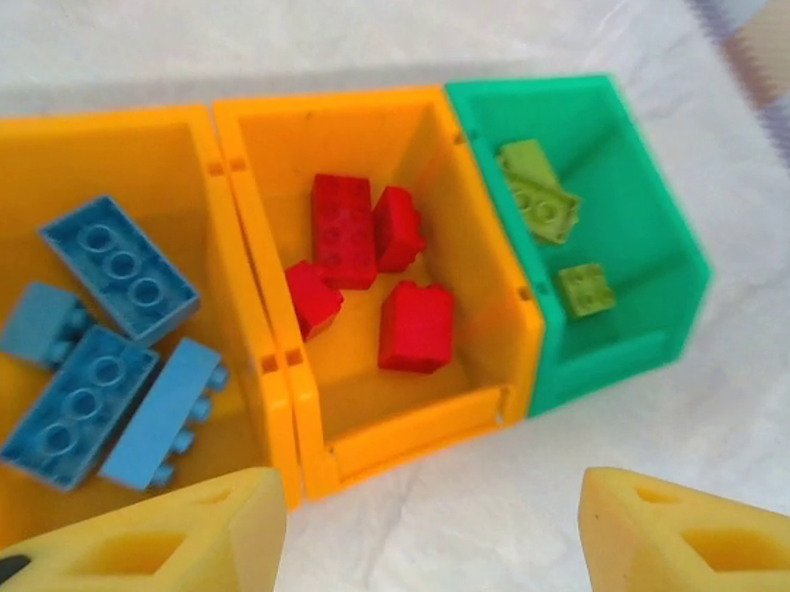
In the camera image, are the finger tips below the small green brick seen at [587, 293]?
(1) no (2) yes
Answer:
(2) yes
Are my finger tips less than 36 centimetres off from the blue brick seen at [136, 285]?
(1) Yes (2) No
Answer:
(1) Yes
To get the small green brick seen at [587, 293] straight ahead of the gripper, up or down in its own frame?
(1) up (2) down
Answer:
(2) down
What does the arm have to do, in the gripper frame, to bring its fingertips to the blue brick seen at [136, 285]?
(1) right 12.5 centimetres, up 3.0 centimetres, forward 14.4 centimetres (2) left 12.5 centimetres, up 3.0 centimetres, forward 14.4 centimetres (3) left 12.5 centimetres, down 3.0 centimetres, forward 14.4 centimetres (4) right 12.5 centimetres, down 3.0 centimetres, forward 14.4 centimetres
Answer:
(3) left 12.5 centimetres, down 3.0 centimetres, forward 14.4 centimetres
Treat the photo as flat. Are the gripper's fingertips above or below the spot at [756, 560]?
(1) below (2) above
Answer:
(2) above
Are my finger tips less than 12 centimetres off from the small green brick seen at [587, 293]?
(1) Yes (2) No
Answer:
(2) No
